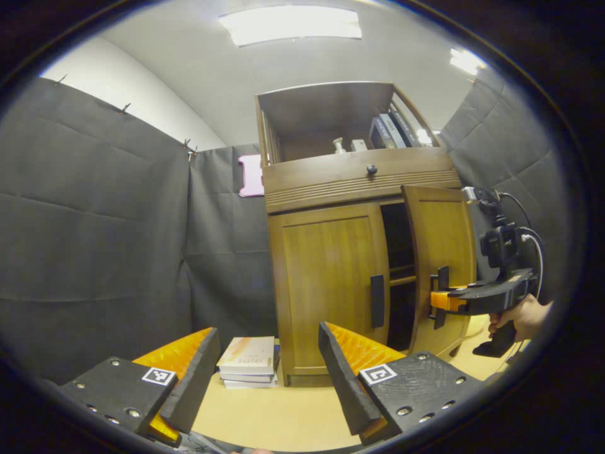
i need the depth for point [191, 311]
A. 2351 millimetres B. 877 millimetres C. 1436 millimetres D. 535 millimetres
Answer:
B.
What depth would a depth sensor at the camera report for point [152, 135]?
A. 805 millimetres B. 444 millimetres
Answer:
A.
What's the z-distance of point [206, 181] from the camera?
A. 4193 millimetres B. 8631 millimetres C. 990 millimetres D. 2037 millimetres
Answer:
C.
How far is point [130, 149] from me, looking through this camera?
A. 301 millimetres B. 660 millimetres
Answer:
B.
Looking at this photo, is point [187, 210] farther from the camera than point [118, 269]?
A. No B. Yes
Answer:
B.
If I'm looking through this camera, how far away is point [208, 243]?
A. 938 millimetres B. 1743 millimetres
Answer:
A.
How far apart are point [206, 181] and point [118, 269] in real space, point to point?
A. 1056 millimetres B. 697 millimetres
Answer:
B.
